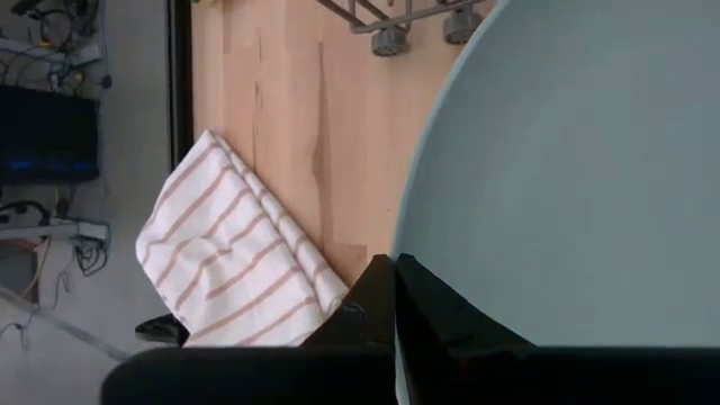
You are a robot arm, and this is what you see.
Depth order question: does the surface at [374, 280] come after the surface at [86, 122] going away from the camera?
No

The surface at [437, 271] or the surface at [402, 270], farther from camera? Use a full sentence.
As for the surface at [437, 271] and the surface at [402, 270], the farther away is the surface at [437, 271].

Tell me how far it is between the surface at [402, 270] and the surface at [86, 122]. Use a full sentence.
Taking depth into account, the surface at [402, 270] and the surface at [86, 122] are 255.8 centimetres apart.

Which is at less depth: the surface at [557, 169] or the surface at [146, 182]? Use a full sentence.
Comparing the surface at [557, 169] and the surface at [146, 182], the smaller distance from the camera belongs to the surface at [557, 169].

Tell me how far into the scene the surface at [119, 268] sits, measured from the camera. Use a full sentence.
In camera coordinates, the surface at [119, 268] has a depth of 205.4 centimetres.

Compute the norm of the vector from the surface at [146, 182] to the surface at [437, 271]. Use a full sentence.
The surface at [146, 182] and the surface at [437, 271] are 210.4 centimetres apart.

